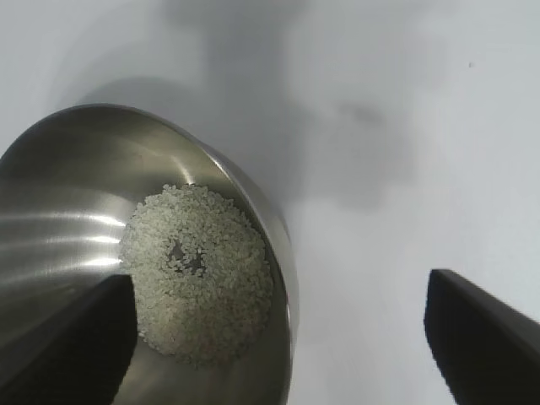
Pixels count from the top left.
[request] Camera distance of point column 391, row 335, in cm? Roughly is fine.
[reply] It's roughly 25 cm from the lens.
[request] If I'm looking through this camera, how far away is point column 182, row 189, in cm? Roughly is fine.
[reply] Maybe 27 cm.
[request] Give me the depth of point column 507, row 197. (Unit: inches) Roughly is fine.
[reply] I'd estimate 9 in.
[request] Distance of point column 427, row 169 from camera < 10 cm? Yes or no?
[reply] No
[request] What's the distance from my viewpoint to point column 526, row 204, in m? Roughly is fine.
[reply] The depth is 0.22 m.
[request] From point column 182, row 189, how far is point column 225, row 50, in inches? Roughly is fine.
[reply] Best guess: 4 in.
